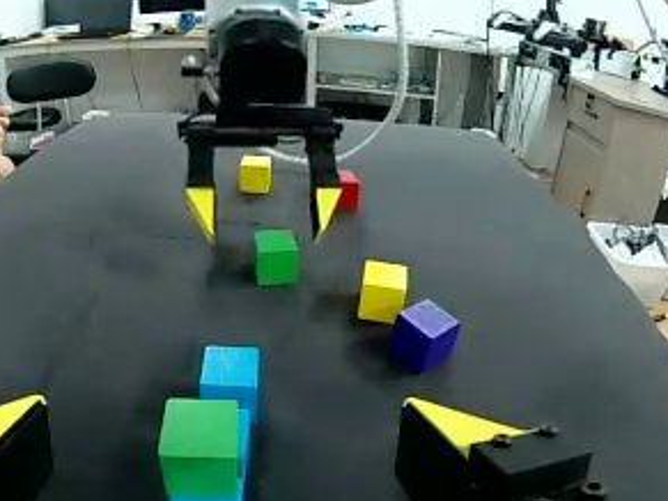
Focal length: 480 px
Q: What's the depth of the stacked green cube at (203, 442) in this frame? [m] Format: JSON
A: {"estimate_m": 0.171}
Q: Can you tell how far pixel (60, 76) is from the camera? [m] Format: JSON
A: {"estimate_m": 1.367}
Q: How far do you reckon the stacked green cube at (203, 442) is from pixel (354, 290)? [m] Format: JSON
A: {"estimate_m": 0.215}
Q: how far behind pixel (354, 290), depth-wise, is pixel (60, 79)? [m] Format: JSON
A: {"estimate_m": 0.996}
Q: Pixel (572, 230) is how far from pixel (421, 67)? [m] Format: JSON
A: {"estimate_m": 2.524}
